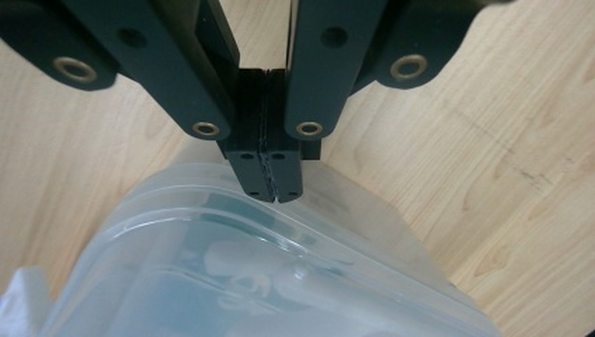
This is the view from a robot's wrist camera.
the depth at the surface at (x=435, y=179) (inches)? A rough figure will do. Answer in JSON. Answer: {"estimate_in": 9}
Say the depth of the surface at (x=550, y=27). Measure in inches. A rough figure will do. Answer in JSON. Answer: {"estimate_in": 7}
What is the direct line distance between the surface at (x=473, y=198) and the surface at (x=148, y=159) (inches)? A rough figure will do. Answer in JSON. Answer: {"estimate_in": 9}
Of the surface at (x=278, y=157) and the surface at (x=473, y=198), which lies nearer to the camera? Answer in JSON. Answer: {"estimate": "surface at (x=278, y=157)"}
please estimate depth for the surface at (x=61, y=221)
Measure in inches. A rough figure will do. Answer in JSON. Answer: {"estimate_in": 8}
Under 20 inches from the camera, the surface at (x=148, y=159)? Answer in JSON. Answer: {"estimate": true}
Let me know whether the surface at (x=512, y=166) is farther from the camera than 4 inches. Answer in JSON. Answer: {"estimate": true}
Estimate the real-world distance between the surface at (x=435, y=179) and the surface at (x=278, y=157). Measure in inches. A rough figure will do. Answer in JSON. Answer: {"estimate_in": 7}
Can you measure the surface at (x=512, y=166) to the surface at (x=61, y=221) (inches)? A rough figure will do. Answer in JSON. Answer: {"estimate_in": 13}
